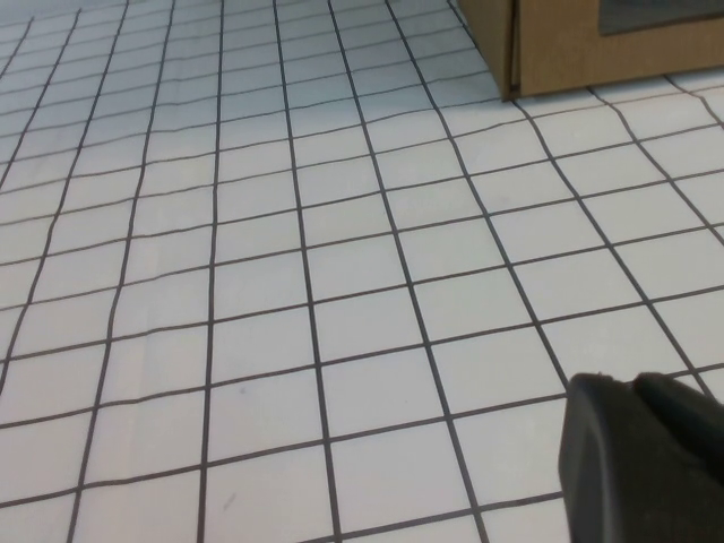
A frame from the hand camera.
distance camera to point (224, 345) (cm): 31.8
distance from camera to point (312, 506) (cm): 25.1
point (364, 439) camera depth (cm): 26.9
depth to point (334, 144) (cm): 43.4
